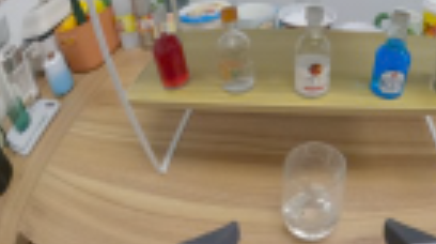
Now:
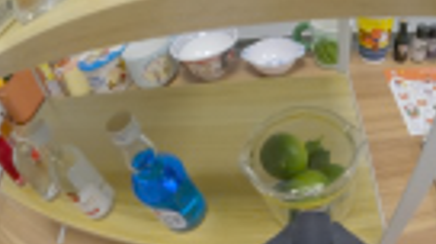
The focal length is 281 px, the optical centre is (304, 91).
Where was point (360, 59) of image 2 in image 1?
hidden
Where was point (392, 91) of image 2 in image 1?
out of view
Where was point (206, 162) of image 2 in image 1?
hidden
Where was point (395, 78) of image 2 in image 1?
out of view
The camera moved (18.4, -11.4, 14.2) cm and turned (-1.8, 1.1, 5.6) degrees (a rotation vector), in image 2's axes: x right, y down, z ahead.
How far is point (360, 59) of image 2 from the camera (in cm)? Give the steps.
In image 1: hidden, so can't triangulate
Depth ≈ 61.6 cm
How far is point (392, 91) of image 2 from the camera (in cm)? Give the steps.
In image 1: out of view, so can't triangulate
Depth ≈ 52.8 cm
